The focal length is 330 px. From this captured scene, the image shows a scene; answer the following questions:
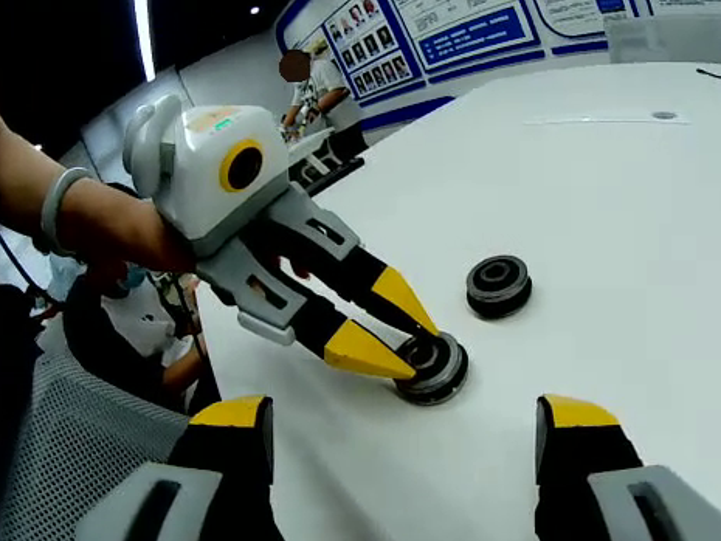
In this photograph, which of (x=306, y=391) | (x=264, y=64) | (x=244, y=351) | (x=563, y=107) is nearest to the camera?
(x=306, y=391)

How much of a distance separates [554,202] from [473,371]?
0.182 m

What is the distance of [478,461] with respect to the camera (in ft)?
0.418

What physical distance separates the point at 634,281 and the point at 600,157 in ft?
0.669

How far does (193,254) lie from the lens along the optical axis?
0.163 m

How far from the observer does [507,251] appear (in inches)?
9.29

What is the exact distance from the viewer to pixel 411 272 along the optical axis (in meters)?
0.278

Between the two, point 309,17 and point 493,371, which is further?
point 309,17

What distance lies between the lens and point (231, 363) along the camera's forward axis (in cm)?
29.8

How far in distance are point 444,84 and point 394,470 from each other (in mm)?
2833

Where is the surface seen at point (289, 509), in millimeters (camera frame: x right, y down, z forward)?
(-45, 135, 148)

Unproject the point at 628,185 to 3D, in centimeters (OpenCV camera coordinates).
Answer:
(23.9, -7.4, 21.5)

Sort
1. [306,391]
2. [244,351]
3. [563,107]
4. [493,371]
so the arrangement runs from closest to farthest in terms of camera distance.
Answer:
[493,371] < [306,391] < [244,351] < [563,107]

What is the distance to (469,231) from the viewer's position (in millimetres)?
284

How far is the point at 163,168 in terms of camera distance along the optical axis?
13.4 centimetres

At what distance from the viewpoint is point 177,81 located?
3.227m

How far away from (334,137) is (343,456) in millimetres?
2308

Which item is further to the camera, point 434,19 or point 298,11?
point 298,11

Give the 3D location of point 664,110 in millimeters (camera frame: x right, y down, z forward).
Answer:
(434, -229, 277)

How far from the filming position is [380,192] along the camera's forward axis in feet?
1.577

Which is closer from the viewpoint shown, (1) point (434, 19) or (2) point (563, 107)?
(2) point (563, 107)

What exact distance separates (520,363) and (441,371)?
0.145 feet

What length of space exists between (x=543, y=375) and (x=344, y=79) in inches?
147.08
